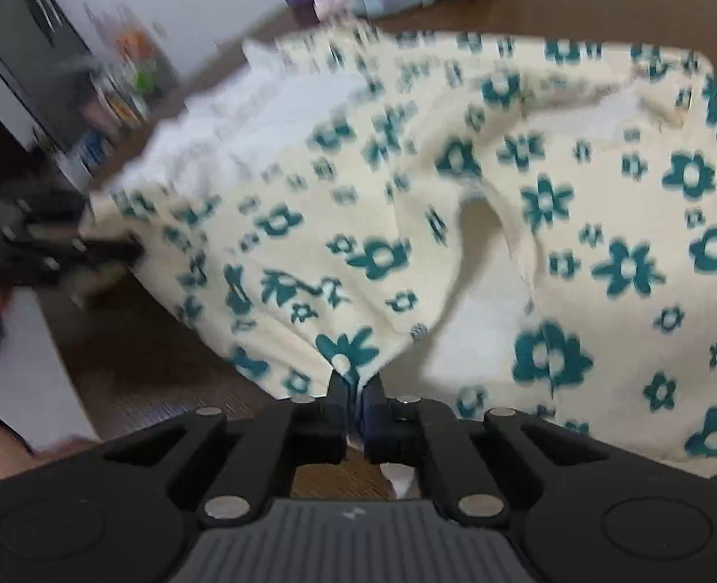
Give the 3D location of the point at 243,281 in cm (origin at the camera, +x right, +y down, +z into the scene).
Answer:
(-6.5, -0.5, 24.2)

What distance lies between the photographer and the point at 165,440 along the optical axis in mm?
78

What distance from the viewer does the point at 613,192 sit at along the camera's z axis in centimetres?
18.4

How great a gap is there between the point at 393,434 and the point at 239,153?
31.0 cm

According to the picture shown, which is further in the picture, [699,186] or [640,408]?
[699,186]

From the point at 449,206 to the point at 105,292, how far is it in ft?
0.930

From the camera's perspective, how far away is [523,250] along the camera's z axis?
0.185m

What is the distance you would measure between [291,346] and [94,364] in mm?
174

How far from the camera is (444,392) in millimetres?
168

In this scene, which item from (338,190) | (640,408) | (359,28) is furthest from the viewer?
(359,28)

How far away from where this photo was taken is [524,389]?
6.04 inches

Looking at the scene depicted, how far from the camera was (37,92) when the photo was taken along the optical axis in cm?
196.1

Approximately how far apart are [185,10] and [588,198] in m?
1.557

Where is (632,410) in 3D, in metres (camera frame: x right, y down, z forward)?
(0.098, 0.043, 0.129)

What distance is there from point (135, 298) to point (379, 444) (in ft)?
0.869

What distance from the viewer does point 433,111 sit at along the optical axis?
0.218m

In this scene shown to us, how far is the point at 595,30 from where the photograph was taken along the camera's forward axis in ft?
0.919

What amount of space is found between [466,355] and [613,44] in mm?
286

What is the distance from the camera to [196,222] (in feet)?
0.967

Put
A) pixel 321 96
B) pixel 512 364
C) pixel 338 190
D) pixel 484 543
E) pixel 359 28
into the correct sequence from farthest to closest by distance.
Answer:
pixel 359 28 → pixel 321 96 → pixel 338 190 → pixel 512 364 → pixel 484 543

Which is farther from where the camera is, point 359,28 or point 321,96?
point 359,28

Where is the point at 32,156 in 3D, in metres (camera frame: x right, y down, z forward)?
(-2.582, -1.040, 2.597)

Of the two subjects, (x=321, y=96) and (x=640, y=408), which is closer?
(x=640, y=408)
